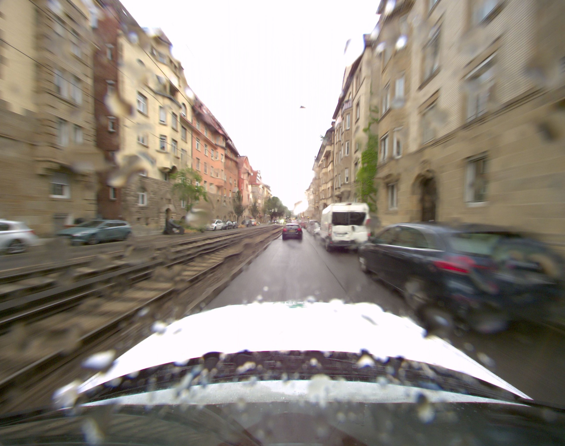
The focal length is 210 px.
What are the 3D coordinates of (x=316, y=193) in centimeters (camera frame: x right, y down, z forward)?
(838, -798, 5930)

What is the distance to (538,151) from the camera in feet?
19.0

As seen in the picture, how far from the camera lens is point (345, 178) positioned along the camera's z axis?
85.3 feet

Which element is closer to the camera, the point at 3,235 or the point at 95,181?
the point at 3,235

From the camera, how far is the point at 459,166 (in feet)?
28.1

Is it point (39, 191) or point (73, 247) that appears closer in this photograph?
point (73, 247)

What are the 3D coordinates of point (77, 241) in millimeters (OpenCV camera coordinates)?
(-11641, 1073, 11802)

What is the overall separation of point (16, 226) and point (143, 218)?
14.6 meters

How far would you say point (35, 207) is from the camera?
13334mm

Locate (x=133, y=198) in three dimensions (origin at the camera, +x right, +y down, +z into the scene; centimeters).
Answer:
(-1547, -235, 2132)

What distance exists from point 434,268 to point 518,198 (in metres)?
5.92

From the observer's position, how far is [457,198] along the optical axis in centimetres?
867

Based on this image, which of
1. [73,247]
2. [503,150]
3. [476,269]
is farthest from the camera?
[73,247]

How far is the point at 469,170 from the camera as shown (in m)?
8.39

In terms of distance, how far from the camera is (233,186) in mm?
56160

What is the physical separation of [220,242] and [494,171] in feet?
49.1

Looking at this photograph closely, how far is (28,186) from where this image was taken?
13.0 meters

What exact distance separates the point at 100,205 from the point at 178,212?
9.62m

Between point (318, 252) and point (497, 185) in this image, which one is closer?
point (497, 185)

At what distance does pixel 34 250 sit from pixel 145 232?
1405 cm

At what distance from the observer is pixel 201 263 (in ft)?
25.9

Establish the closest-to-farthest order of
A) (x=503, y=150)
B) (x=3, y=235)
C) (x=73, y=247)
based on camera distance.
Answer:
(x=503, y=150), (x=3, y=235), (x=73, y=247)

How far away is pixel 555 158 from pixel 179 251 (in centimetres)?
1329
